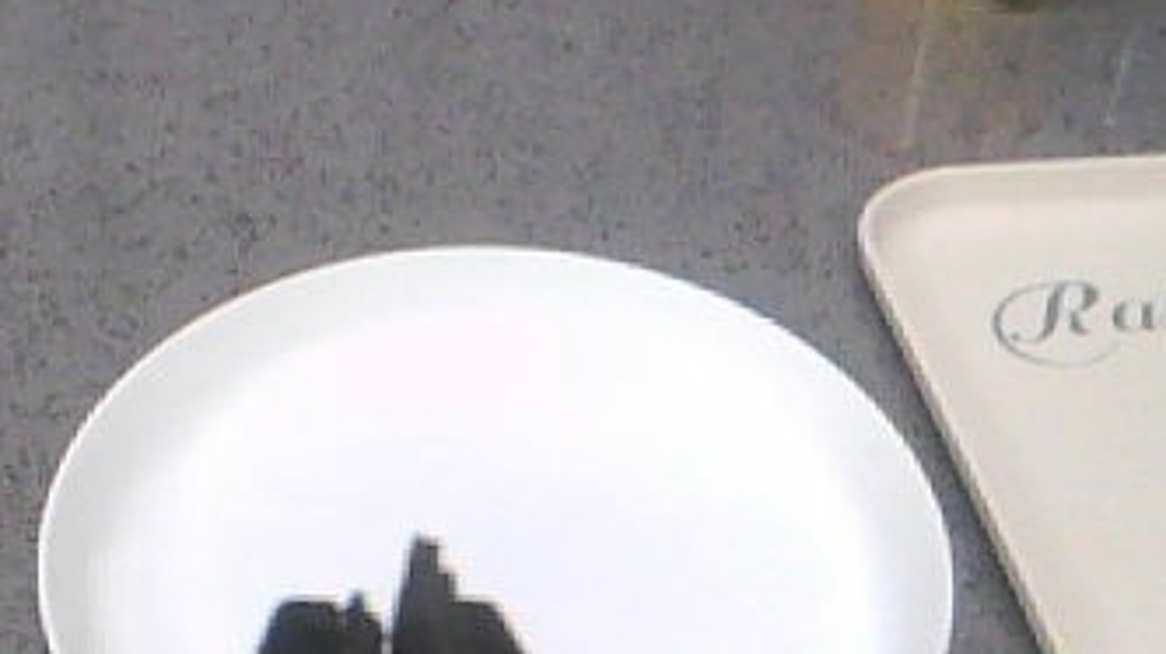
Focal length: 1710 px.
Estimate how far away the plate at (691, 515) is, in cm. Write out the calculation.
True size: about 18.4 cm
Opposite edges: (56, 474), (949, 612)
Size in the image = sqrt((949 - 56)^2 + (612 - 474)^2) = 904 px
Depth = focal length * true size / size in the image = 1710 * 18.4 / 904 = 34.8 cm
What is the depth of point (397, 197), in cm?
48.2
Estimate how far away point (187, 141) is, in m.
0.506
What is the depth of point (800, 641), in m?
0.353
